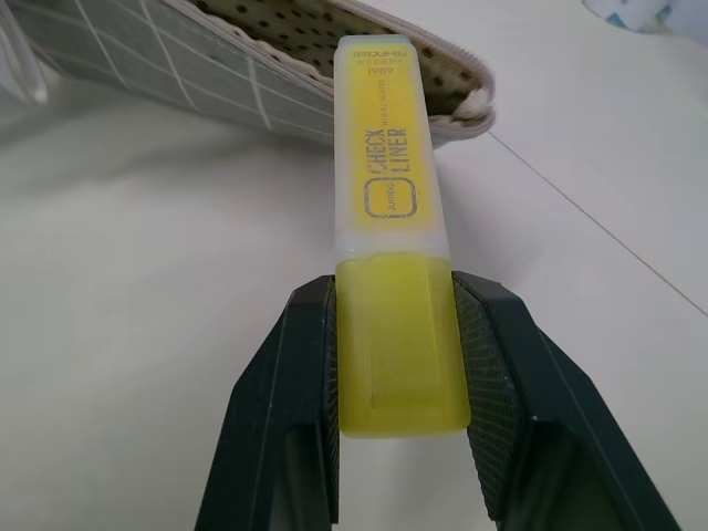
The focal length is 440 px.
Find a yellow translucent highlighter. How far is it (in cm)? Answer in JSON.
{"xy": [402, 370], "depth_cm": 8.1}
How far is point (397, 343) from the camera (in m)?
0.083
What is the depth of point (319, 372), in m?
0.064
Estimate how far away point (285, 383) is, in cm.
6.3
